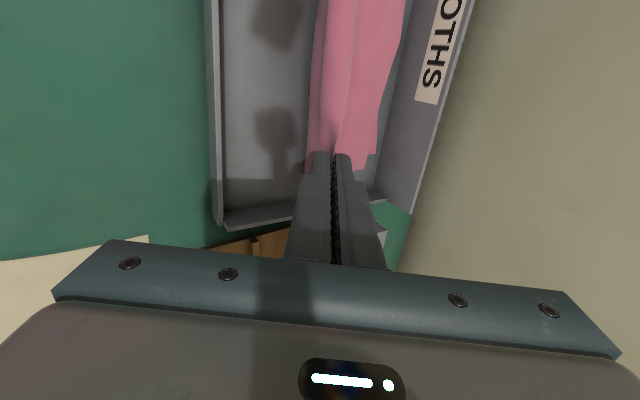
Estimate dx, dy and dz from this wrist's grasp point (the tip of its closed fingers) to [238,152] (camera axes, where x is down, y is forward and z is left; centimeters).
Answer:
(-1.3, 0.8, 6.8)

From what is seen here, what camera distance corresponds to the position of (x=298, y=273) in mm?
75

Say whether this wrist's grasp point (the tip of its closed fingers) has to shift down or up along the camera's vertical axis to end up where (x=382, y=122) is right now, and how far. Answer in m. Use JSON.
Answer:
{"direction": "up", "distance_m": 0.052}

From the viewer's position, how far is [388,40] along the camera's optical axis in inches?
9.40

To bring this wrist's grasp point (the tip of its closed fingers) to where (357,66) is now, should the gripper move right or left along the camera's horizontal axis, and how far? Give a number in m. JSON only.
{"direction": "right", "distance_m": 0.023}

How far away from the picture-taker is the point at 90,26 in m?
0.149

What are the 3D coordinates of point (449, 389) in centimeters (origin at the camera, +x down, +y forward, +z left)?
(3.4, 5.3, -2.4)

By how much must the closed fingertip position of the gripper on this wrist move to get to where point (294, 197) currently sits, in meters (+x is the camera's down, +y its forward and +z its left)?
(0.021, 0.054, 0.030)

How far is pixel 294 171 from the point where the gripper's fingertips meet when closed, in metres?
0.051

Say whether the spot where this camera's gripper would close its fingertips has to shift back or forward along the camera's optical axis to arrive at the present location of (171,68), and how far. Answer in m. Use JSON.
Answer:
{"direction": "back", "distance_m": 0.032}

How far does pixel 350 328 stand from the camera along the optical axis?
64 mm

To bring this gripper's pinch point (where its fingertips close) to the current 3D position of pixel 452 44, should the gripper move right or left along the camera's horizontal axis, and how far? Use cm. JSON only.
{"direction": "right", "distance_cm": 9.2}

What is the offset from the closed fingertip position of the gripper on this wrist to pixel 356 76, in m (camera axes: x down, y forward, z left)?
(-0.079, 0.032, -0.023)

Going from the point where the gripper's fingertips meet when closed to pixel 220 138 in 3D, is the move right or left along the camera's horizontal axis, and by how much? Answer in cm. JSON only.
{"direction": "left", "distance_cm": 7.2}

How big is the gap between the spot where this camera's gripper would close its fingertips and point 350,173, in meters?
0.039

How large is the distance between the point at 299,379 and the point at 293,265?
0.031m

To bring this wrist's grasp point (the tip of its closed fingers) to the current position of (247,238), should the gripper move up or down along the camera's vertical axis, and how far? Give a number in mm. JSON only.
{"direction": "down", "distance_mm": 56}

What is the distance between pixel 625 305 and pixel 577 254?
0.047 m

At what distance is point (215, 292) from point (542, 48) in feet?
1.079

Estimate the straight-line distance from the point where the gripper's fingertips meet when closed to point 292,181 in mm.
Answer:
56
